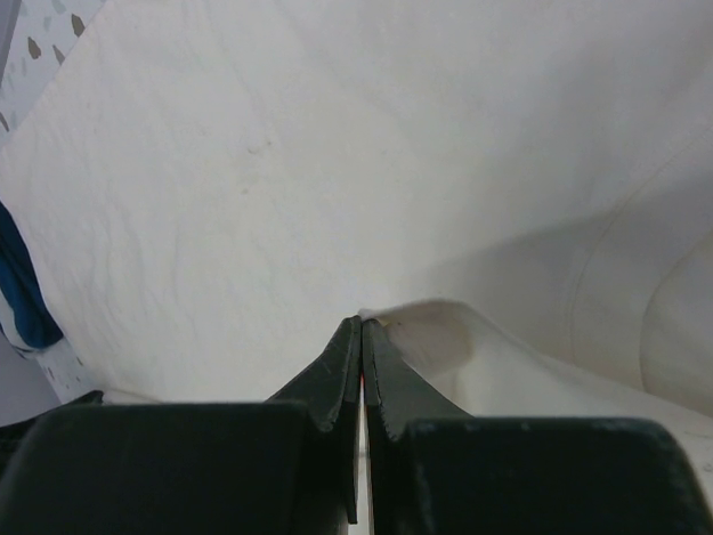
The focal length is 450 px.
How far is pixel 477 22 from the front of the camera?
14.2 centimetres

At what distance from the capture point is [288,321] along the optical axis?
25.9cm

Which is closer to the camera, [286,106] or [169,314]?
[286,106]

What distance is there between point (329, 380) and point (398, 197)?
0.108 metres

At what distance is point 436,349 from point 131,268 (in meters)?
0.270

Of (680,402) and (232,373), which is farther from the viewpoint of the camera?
(232,373)

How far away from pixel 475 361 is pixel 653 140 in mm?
116

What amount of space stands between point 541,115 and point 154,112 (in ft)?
0.722

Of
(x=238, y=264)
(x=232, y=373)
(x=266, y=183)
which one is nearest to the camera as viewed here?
(x=266, y=183)

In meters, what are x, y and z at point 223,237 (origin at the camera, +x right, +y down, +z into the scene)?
(-0.079, -0.018, 0.269)

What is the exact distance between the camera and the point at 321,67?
0.183 metres

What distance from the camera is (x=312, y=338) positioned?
0.828 feet

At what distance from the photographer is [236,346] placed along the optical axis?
1.001ft

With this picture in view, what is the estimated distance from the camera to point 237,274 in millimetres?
272

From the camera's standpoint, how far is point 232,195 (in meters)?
0.248

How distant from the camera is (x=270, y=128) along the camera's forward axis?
212mm

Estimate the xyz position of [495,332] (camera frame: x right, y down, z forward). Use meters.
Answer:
(0.058, 0.027, 0.185)

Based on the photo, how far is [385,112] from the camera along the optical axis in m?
0.173

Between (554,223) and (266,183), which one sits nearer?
(554,223)

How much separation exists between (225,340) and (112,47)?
7.64 inches

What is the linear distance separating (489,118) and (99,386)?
0.564 metres

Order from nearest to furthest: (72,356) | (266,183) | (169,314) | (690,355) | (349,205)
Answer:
(690,355), (349,205), (266,183), (169,314), (72,356)

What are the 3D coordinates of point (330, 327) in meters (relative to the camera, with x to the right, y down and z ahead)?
(-0.014, 0.032, 0.239)
